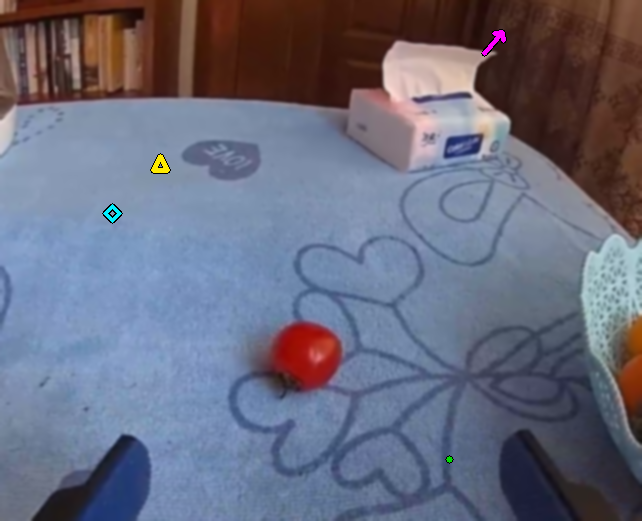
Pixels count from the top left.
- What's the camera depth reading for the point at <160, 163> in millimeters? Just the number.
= 349
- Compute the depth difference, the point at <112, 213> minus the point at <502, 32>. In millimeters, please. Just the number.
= -709
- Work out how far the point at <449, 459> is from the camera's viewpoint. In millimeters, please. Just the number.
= 172
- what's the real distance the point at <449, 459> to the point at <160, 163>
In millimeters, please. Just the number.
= 291
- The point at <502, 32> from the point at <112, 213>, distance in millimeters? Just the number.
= 1038
